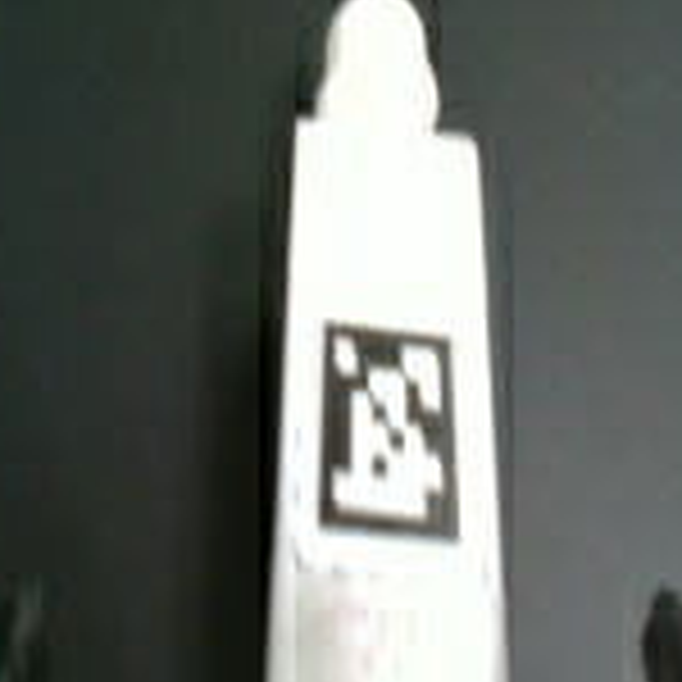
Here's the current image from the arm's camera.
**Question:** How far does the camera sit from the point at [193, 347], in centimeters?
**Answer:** 13.8 cm.

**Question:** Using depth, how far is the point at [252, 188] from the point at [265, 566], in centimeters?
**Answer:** 4.7 cm.

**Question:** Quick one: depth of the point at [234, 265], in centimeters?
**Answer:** 14.4 cm.

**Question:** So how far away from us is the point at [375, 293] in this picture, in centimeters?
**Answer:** 10.9 cm.

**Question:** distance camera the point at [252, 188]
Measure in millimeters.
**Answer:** 151 mm.

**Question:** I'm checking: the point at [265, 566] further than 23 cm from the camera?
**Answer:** No.

